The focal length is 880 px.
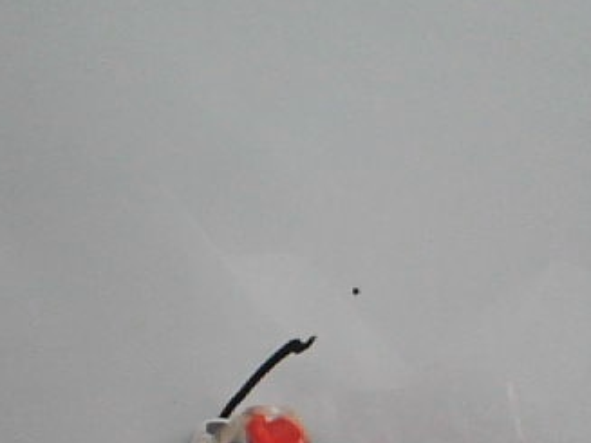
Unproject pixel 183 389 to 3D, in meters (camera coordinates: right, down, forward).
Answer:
(-0.029, 0.044, 0.230)

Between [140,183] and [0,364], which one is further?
[0,364]

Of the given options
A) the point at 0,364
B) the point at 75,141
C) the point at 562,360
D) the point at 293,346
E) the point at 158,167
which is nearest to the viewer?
the point at 562,360

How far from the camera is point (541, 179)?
171mm

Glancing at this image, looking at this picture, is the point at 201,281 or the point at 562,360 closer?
the point at 562,360

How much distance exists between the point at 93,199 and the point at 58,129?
0.03 meters

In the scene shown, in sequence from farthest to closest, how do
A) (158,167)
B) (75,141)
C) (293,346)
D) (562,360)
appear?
(75,141), (158,167), (293,346), (562,360)

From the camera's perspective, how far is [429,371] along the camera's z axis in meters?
0.19

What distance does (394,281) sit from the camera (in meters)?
0.19

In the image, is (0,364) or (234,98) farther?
(0,364)

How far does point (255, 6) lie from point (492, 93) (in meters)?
0.07

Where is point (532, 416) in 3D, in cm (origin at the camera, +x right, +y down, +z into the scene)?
(4.5, 3.8, 17.2)

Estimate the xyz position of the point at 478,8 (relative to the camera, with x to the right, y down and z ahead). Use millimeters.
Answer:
(35, -41, 180)

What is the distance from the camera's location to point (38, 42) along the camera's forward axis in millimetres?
267

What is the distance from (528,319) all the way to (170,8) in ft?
0.40

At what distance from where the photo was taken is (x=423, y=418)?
0.612 ft

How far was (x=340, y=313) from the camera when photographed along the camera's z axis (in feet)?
0.65

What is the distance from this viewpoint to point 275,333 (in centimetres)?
21.1

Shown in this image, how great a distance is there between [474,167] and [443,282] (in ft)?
0.08

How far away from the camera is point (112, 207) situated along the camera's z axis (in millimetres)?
246

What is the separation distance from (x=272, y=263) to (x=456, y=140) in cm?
5.4

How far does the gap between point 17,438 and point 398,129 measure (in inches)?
6.53

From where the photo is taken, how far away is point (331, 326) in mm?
201
